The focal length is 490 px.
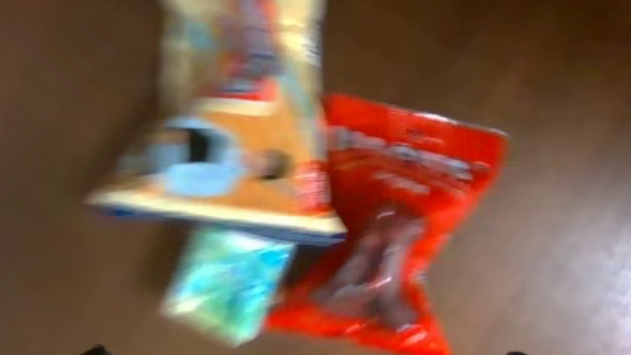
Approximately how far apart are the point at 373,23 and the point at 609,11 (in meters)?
0.157

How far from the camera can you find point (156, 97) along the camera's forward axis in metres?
0.352

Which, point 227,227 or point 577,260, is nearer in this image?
point 227,227

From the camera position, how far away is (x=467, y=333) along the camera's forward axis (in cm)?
32.5

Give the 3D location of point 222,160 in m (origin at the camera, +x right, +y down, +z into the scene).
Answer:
(-0.052, -0.009, 0.274)

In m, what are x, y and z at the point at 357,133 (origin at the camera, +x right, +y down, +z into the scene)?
(0.027, -0.028, 0.322)

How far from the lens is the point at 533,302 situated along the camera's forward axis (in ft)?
1.064

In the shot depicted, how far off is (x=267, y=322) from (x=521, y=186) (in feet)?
0.621

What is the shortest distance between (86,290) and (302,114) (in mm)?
208

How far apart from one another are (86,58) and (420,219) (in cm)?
26.5

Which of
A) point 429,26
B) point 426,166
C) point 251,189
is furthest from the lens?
point 429,26

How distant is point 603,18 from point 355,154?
19.3 centimetres

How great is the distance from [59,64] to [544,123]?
13.64 inches

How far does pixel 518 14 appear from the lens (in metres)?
0.339

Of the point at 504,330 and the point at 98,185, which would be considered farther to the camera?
the point at 98,185

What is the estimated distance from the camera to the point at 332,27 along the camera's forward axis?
347mm

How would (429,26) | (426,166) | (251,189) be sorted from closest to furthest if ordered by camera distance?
(251,189)
(426,166)
(429,26)

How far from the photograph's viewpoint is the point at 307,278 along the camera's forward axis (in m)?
0.305

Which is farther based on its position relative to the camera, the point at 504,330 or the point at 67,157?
the point at 67,157

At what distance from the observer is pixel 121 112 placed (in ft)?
1.158

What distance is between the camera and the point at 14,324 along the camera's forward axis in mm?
346

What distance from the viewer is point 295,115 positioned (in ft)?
0.895

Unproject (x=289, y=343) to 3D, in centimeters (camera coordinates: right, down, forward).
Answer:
(-1.8, 11.4, 33.2)
